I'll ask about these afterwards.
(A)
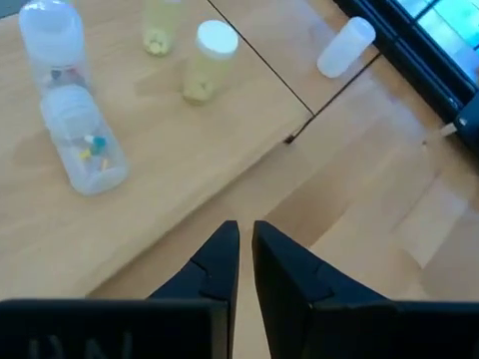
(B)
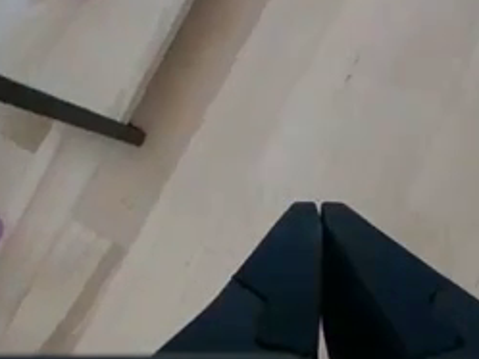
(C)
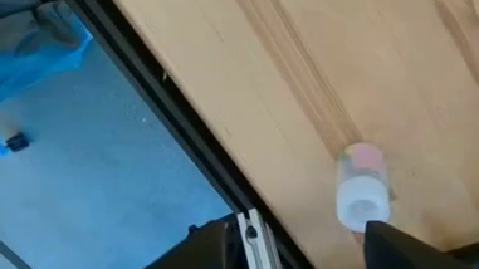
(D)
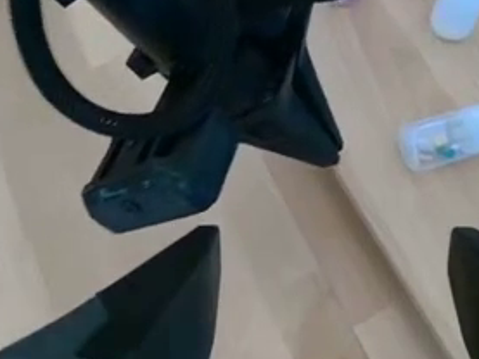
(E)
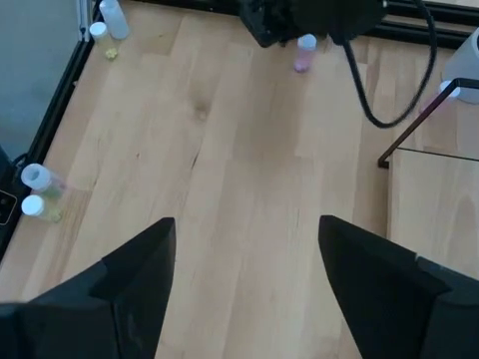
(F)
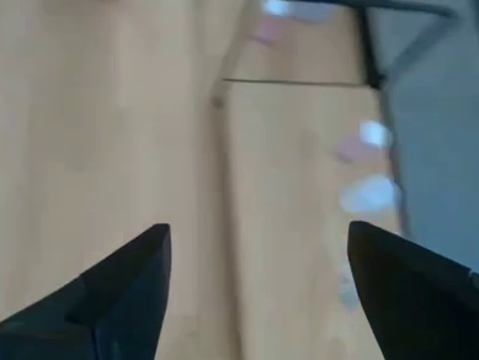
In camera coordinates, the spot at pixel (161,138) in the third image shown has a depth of 52.4 inches.
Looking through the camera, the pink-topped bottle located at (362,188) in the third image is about 9.5 inches away.
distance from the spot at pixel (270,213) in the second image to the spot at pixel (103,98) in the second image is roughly 5.1 inches
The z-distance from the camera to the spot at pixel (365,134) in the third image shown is 11.2 inches.
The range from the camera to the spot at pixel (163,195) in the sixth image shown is 17.8 inches.
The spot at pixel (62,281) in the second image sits 16.6 inches from the camera.
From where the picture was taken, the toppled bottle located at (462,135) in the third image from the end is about 14.5 inches away.
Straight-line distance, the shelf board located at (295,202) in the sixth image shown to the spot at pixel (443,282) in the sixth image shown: 14.6 inches.
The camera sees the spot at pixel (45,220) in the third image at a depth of 65.7 inches.
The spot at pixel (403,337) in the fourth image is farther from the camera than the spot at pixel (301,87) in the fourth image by 5.4 inches.
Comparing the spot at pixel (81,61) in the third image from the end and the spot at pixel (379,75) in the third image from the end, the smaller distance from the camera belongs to the spot at pixel (379,75) in the third image from the end.
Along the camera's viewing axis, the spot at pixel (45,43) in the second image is 15.8 inches out.
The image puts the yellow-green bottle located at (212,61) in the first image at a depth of 8.3 inches.
